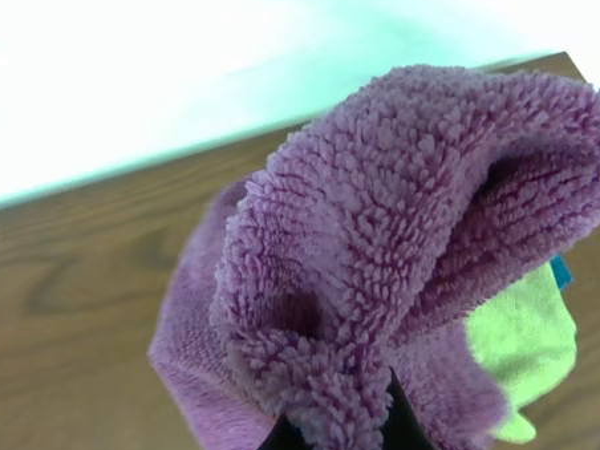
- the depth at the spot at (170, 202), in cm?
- 39.5 centimetres
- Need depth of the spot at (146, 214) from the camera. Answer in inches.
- 15.4 inches
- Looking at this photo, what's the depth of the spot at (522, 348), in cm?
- 26.3 centimetres
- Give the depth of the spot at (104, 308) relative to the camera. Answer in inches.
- 14.3 inches
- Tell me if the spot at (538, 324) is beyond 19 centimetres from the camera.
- yes
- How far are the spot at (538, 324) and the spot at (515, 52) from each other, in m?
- 0.302 metres
